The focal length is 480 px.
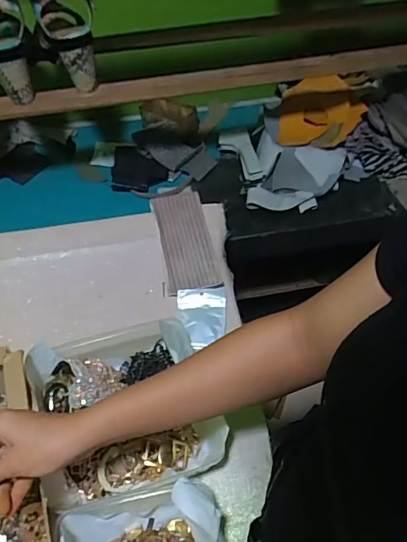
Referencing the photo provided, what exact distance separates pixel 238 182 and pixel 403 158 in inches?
14.05

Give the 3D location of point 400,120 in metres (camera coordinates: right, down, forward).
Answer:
(0.400, -0.301, 1.008)

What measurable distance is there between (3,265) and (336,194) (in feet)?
2.17

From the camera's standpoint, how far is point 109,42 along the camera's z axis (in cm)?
92.8

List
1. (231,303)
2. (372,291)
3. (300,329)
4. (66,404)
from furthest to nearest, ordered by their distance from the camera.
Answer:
(231,303), (66,404), (300,329), (372,291)

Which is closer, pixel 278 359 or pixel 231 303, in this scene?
pixel 278 359

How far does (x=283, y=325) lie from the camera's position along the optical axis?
0.40m

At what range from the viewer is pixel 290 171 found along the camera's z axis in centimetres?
100.3

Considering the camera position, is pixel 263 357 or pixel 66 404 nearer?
pixel 263 357

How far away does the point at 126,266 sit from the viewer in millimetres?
732

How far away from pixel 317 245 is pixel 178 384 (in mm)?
644

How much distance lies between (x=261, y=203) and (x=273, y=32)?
324 millimetres

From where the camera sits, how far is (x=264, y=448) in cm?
55.9

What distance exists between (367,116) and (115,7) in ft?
1.85

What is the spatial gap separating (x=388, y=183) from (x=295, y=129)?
23.4 centimetres

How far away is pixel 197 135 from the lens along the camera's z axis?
114.7cm

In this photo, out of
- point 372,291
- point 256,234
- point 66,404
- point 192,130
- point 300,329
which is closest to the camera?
point 372,291

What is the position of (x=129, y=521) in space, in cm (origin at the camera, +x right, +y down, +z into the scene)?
(-8.0, 27.1, 48.8)

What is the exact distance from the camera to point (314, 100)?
103.9cm

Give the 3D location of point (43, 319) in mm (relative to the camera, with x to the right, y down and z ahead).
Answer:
(-228, 72, 680)

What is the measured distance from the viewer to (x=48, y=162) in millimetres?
1161

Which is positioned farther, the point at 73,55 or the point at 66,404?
the point at 73,55

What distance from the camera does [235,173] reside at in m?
1.06
